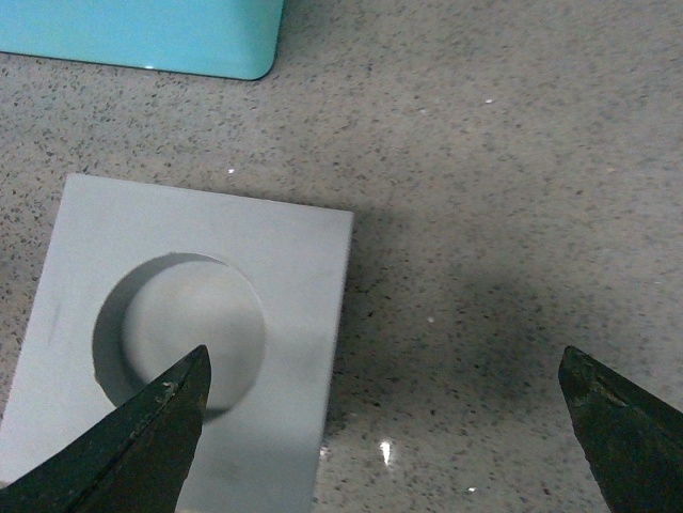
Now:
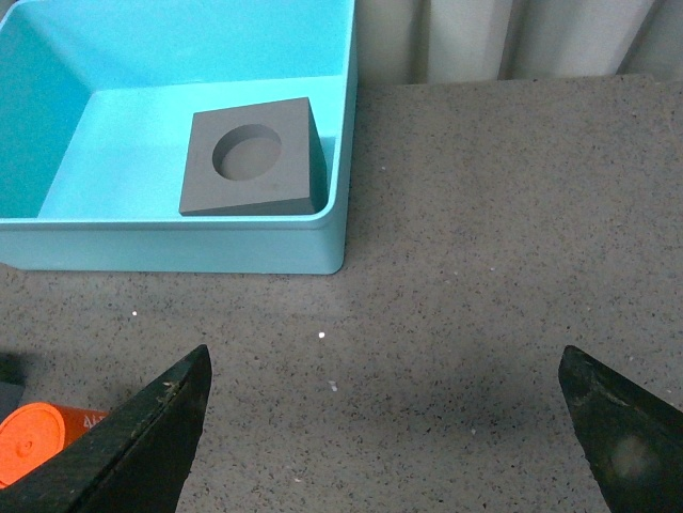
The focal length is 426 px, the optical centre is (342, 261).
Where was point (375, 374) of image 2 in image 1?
hidden
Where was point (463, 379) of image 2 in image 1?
[427, 250]
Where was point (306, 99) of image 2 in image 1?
out of view
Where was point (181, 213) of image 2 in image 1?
out of view
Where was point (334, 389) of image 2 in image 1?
hidden
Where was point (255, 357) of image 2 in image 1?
hidden
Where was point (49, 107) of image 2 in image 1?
out of view
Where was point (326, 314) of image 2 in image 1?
[239, 141]
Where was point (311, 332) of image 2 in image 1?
[215, 166]
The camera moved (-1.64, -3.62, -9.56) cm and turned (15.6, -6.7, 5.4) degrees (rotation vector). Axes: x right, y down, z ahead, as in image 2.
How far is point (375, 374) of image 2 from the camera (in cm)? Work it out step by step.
Same point in image 1: hidden, so can't triangulate
Depth by eye ≈ 30.0 cm
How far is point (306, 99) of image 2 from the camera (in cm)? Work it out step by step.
Same point in image 1: out of view, so can't triangulate
Depth by eye ≈ 31.1 cm
